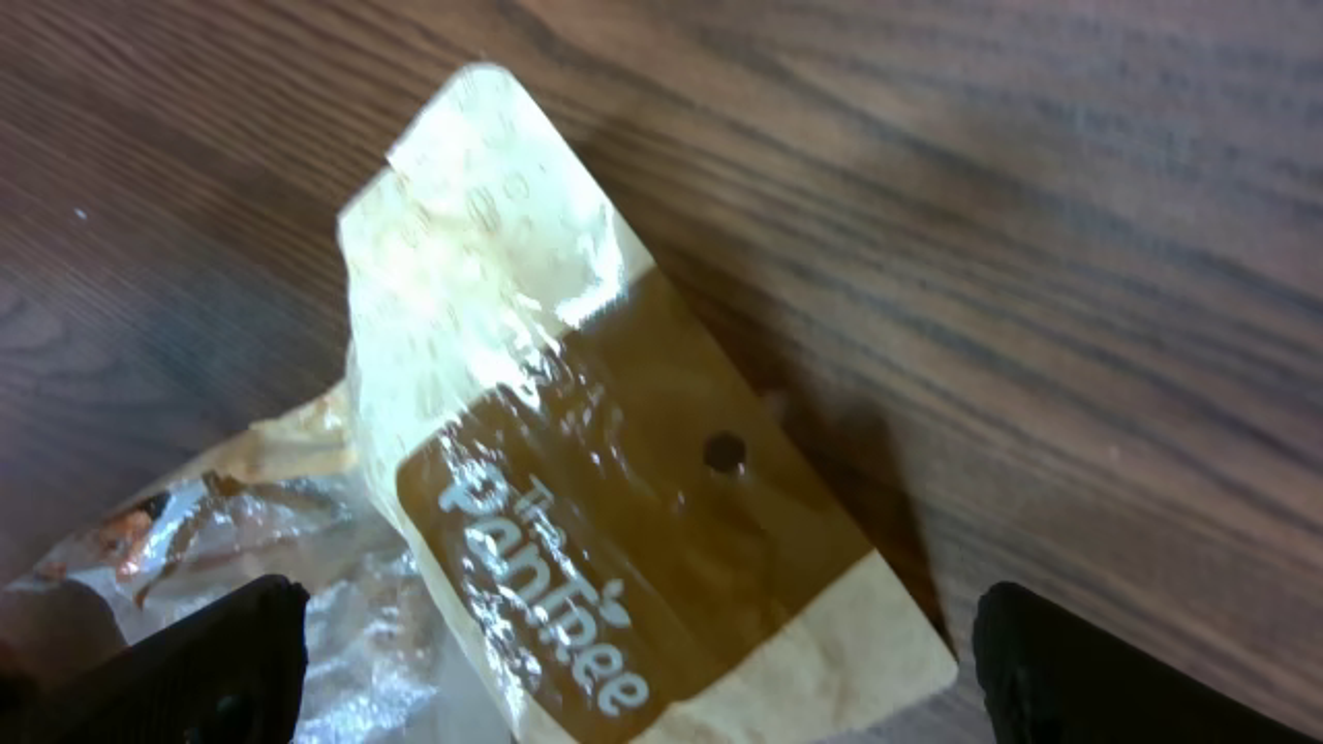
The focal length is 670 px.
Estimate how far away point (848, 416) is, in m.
0.14
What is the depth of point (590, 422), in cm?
11.6
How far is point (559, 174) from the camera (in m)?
0.11
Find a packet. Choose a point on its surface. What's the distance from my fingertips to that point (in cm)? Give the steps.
Where the fingertips would meet: pixel (654, 615), depth ≈ 9.5 cm
Packet: pixel (677, 606), depth ≈ 12.2 cm
Forward = object depth - fingertip depth = 12.2 - 9.5 = 2.7 cm
Right of the fingertips ≈ 0.4 cm
Down from the fingertips ≈ 0.8 cm
Total distance = √(forward² + right² + down²) = √(2.7² + 0.4² + 0.8²) = 2.8 cm
